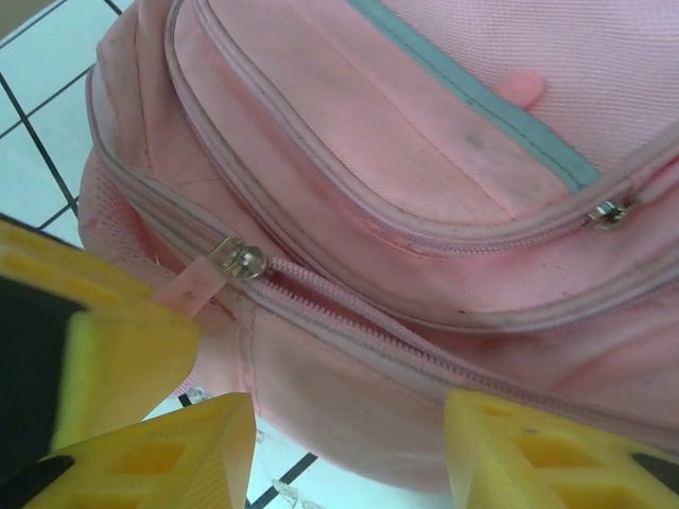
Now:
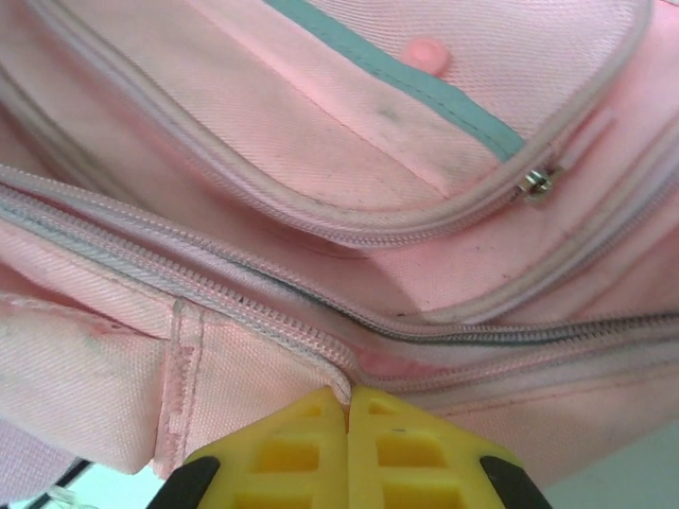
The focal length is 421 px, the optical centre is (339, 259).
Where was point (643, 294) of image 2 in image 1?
out of view
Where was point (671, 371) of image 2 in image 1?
out of view
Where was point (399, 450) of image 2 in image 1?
on the gripper
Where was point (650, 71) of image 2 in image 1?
out of view
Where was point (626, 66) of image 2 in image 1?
out of view
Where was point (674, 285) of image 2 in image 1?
out of view
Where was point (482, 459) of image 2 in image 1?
on the gripper
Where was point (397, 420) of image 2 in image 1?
on the gripper
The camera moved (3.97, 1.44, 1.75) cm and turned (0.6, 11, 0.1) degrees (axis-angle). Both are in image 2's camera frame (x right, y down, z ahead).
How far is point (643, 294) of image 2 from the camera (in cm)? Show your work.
Match in image 1: out of view, so can't triangulate
Depth by eye: about 11.7 cm
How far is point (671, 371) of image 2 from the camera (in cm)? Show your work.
Match in image 1: out of view, so can't triangulate
Depth by eye: about 11.5 cm
